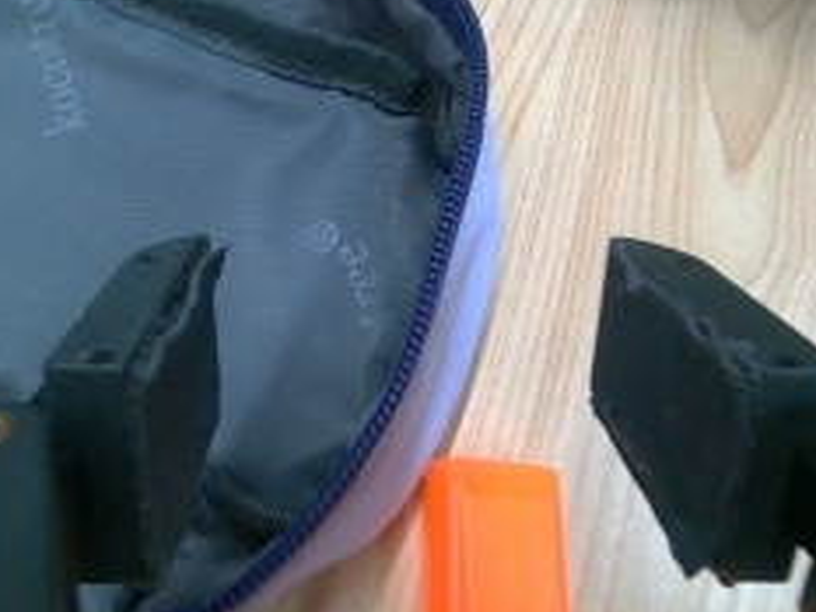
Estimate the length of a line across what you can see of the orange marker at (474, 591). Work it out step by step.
Physical size ≈ 2.5 cm
Endpoints: (418, 591), (569, 591)
Size in the image = 569 - 418 = 151 px
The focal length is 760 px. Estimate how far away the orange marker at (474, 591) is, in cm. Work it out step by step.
Distance from the camera = focal length * physical size / size in the image = 760 * 2.5 / 151 = 12.6 cm
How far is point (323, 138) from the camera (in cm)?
15.9
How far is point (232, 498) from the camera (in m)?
0.126
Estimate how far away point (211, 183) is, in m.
0.154
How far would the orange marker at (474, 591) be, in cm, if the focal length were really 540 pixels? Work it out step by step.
Distance from the camera = focal length * physical size / size in the image = 540 * 2.5 / 151 = 8.9 cm
